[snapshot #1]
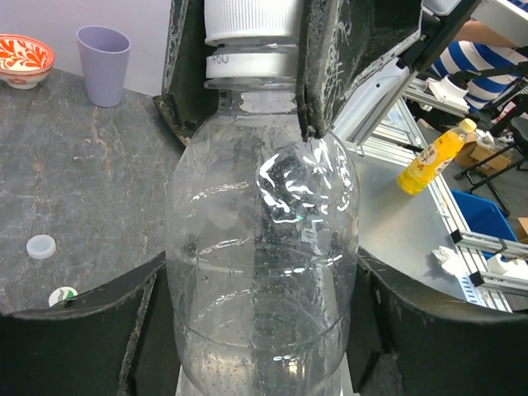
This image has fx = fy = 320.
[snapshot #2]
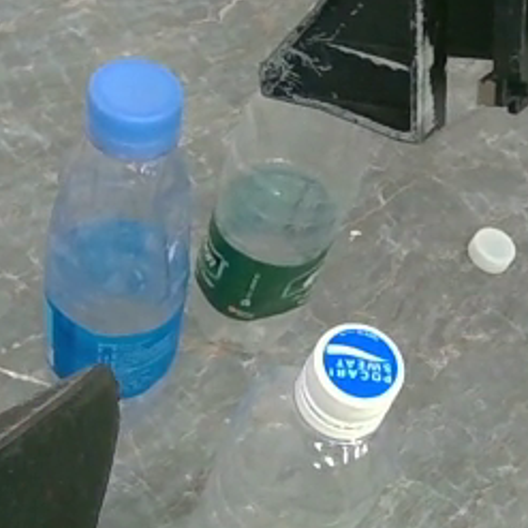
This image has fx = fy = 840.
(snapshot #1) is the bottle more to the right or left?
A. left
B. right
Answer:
B. right
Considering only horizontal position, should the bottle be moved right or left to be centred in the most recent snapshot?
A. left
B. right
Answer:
B. right
